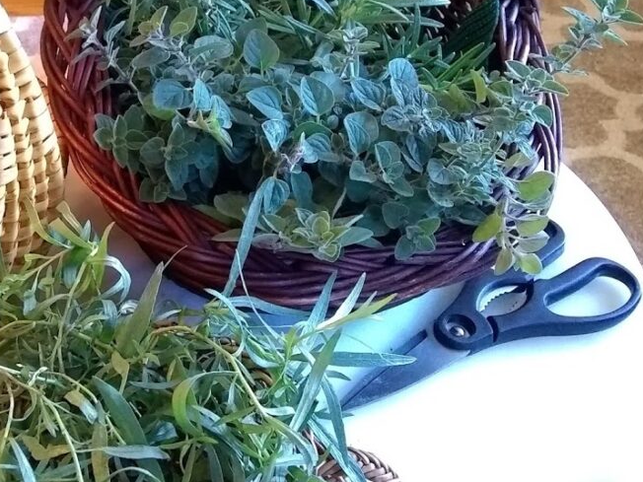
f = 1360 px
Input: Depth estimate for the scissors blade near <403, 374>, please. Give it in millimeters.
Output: The scissors blade near <403, 374> sits about 784 millimeters away.
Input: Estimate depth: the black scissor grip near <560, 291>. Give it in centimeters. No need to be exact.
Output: About 84 centimeters from the camera.
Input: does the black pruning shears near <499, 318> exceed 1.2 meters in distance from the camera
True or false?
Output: false
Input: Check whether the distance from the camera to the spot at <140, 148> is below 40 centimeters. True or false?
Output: false
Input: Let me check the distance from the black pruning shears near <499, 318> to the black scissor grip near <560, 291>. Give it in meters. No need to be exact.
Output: About 0.05 meters apart.
